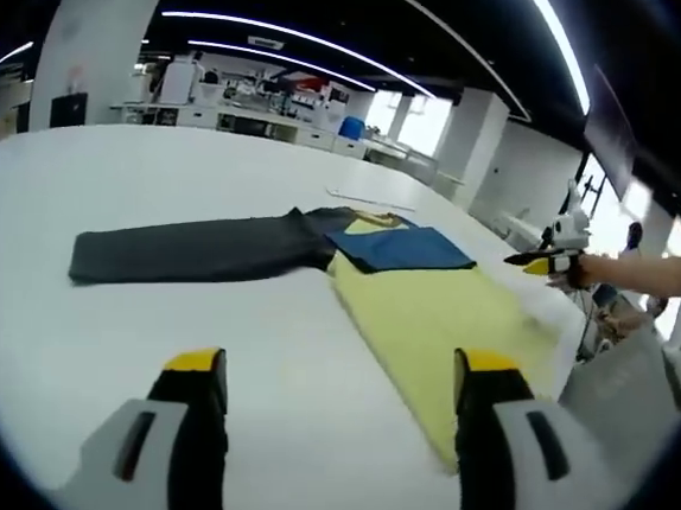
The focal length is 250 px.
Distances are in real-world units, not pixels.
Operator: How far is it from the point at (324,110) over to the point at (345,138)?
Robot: 0.38 meters.
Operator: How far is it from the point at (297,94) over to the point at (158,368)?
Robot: 6.64 meters.
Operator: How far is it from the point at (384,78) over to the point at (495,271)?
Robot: 7.10 meters.
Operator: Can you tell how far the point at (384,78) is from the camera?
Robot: 5.59 meters.
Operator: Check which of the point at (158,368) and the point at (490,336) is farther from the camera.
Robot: The point at (490,336).
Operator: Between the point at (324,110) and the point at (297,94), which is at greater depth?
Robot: The point at (297,94).
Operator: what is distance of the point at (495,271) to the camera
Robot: 0.51 meters.
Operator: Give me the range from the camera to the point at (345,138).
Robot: 2.46 meters.
